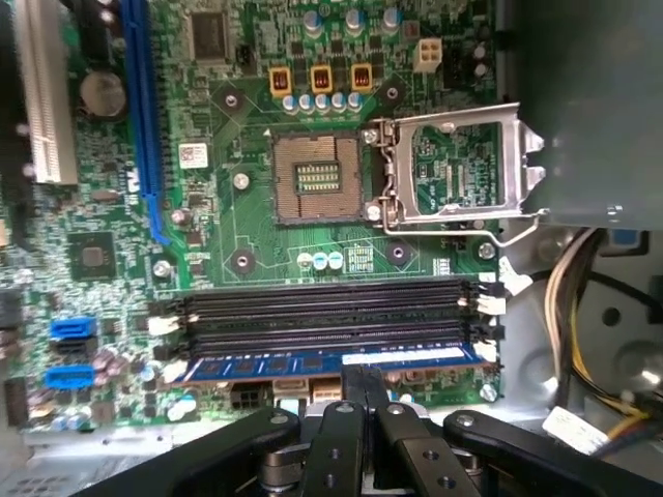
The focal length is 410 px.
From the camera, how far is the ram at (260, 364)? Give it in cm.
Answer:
18.9cm
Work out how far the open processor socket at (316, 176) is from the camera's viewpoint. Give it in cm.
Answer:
19.4cm
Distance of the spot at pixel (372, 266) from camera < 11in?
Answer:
yes
